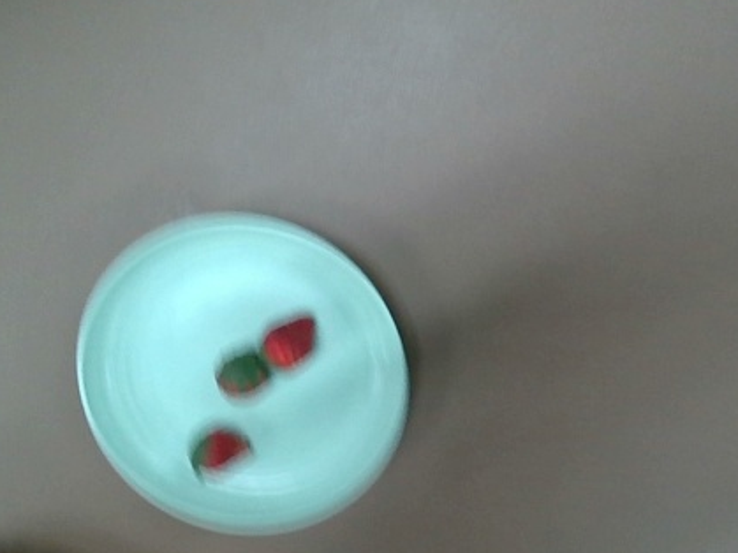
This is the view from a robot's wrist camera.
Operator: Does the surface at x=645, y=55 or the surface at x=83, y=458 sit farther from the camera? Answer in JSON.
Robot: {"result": "surface at x=83, y=458"}
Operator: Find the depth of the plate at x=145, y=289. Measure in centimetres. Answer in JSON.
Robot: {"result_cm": 43}
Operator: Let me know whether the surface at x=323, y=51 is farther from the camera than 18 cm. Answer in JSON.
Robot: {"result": true}
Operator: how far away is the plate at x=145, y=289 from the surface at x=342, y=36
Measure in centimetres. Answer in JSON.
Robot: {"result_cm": 19}
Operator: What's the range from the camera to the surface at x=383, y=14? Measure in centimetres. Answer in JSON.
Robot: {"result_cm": 40}
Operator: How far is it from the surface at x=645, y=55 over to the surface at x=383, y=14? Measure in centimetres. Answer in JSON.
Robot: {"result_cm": 15}
